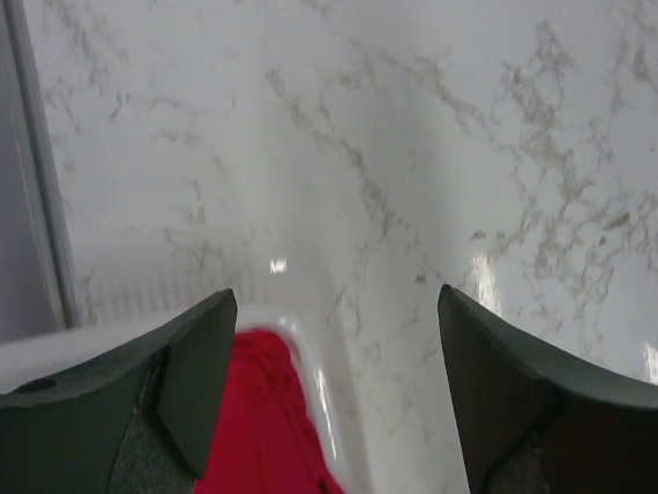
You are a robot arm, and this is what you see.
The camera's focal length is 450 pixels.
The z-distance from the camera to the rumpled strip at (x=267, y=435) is 34cm.
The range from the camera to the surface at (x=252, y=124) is 38cm.
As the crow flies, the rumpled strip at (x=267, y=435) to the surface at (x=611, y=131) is 38cm.
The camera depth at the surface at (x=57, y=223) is 39cm.
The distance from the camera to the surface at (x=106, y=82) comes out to 38cm.
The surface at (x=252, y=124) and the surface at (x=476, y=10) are 22cm apart.
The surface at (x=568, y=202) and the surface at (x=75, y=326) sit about 44cm from each other.
